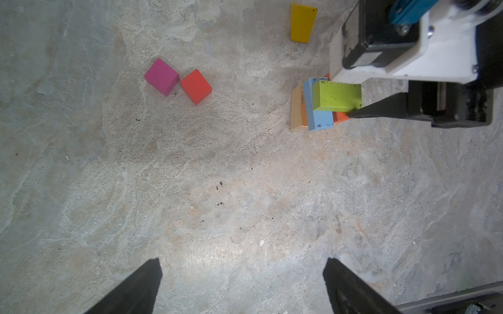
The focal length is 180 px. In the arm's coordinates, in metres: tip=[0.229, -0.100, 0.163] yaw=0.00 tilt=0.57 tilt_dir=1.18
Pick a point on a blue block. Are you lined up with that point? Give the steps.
Blue block: at (320, 119)
Going straight down, the gripper lands at: (214, 212)
Gap right in the image ≈ 0.127 m
Gap up in the image ≈ 0.114 m
Image right, in the arm's axes = (cos(yaw), sin(yaw)) = (cos(0.00), sin(0.00)) = (1.000, 0.000)
Image up, in the arm's axes = (-sin(yaw), cos(yaw)) = (0.000, 1.000)
Move = gap right × image right + gap up × image up = 0.127 × (1.000, 0.000) + 0.114 × (0.000, 1.000) = (0.127, 0.114) m
New position = tip + move = (0.229, -0.100) + (0.127, 0.114) = (0.356, 0.014) m
Distance to move = √(0.127² + 0.114²) = 0.171 m
Lined up (within 0.02 m)? 0.171 ≥ 0.02, so no
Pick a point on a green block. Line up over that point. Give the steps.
Green block: at (338, 97)
Going straight down, the gripper lands at: (214, 212)
Gap right in the image ≈ 0.140 m
Gap up in the image ≈ 0.135 m
Image right, in the arm's axes = (cos(yaw), sin(yaw)) = (cos(0.00), sin(0.00)) = (1.000, 0.000)
Image up, in the arm's axes = (-sin(yaw), cos(yaw)) = (0.000, 1.000)
Move = gap right × image right + gap up × image up = 0.140 × (1.000, 0.000) + 0.135 × (0.000, 1.000) = (0.140, 0.135) m
New position = tip + move = (0.229, -0.100) + (0.140, 0.135) = (0.369, 0.035) m
Distance to move = √(0.140² + 0.135²) = 0.194 m
Lined up already (within 0.02 m)? 0.194 ≥ 0.02, so no
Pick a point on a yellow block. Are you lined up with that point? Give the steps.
Yellow block: at (304, 13)
Going straight down, the gripper lands at: (214, 212)
Gap right in the image ≈ 0.128 m
Gap up in the image ≈ 0.272 m
Image right, in the arm's axes = (cos(yaw), sin(yaw)) = (cos(0.00), sin(0.00)) = (1.000, 0.000)
Image up, in the arm's axes = (-sin(yaw), cos(yaw)) = (0.000, 1.000)
Move = gap right × image right + gap up × image up = 0.128 × (1.000, 0.000) + 0.272 × (0.000, 1.000) = (0.128, 0.272) m
New position = tip + move = (0.229, -0.100) + (0.128, 0.272) = (0.357, 0.172) m
Distance to move = √(0.128² + 0.272²) = 0.301 m
Lined up (within 0.02 m)? 0.301 ≥ 0.02, so no
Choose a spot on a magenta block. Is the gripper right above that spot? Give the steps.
Magenta block: at (161, 76)
Going straight down, the gripper lands at: (214, 212)
Gap right in the image ≈ -0.069 m
Gap up in the image ≈ 0.165 m
Image right, in the arm's axes = (cos(yaw), sin(yaw)) = (cos(0.00), sin(0.00)) = (1.000, 0.000)
Image up, in the arm's axes = (-sin(yaw), cos(yaw)) = (0.000, 1.000)
Move = gap right × image right + gap up × image up = -0.069 × (1.000, 0.000) + 0.165 × (0.000, 1.000) = (-0.069, 0.165) m
New position = tip + move = (0.229, -0.100) + (-0.069, 0.165) = (0.160, 0.065) m
Distance to move = √((-0.069)² + 0.165²) = 0.179 m
Lined up (within 0.02 m)? 0.179 ≥ 0.02, so no
